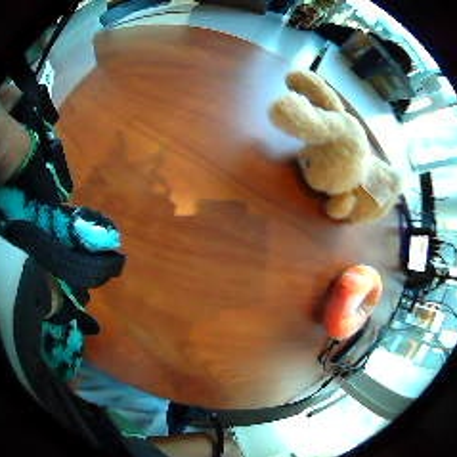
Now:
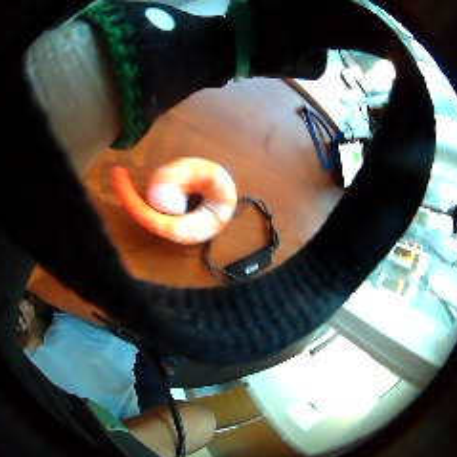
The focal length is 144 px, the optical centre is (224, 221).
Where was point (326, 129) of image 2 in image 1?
[405, 219]
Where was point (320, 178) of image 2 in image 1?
[397, 265]
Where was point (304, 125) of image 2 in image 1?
[397, 220]
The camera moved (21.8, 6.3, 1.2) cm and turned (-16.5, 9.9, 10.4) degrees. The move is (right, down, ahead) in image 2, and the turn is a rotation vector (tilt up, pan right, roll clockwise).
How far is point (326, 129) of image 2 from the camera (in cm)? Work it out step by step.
Same point in image 1: (405, 219)
Lens distortion: too large to triangulate
Depth by eye ≈ 27.5 cm
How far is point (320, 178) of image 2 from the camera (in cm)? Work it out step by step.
Same point in image 1: (397, 265)
Lens distortion: too large to triangulate
Depth by eye ≈ 29.8 cm
